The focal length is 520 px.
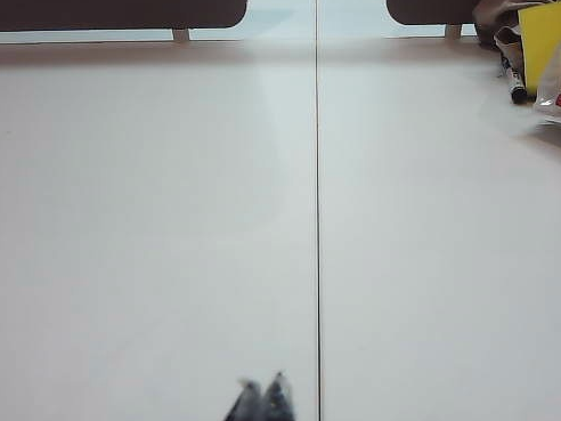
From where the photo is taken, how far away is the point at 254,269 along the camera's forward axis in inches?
13.40

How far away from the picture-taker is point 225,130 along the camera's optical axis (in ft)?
1.68

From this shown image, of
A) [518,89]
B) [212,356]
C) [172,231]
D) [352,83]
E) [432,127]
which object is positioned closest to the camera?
[212,356]

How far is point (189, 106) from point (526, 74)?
363mm

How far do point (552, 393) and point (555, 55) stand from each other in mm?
333

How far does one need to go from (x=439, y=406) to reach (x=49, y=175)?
36.3cm

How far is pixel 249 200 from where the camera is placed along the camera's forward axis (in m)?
0.41

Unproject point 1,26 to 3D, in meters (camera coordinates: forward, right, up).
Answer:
(0.765, -0.400, 0.265)

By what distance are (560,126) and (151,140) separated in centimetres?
39.5

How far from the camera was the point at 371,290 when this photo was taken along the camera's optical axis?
31.8 cm

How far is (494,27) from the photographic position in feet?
2.13

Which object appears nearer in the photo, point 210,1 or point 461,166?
point 461,166

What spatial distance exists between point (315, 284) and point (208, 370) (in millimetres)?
84

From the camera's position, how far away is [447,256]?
34.0 cm

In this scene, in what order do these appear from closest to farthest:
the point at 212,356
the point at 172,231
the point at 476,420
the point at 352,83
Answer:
the point at 476,420 < the point at 212,356 < the point at 172,231 < the point at 352,83

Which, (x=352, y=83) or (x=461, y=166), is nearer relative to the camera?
(x=461, y=166)

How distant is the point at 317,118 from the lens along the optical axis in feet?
1.74

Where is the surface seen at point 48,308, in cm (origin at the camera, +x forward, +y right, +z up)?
(32.3, -13.7, -5.8)

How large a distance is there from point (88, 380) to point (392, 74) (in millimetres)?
488

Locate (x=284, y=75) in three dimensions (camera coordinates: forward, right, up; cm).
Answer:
(63.7, 0.5, 16.7)

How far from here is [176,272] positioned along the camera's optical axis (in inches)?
13.49

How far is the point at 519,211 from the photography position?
377 millimetres

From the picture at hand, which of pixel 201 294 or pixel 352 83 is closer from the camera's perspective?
pixel 201 294
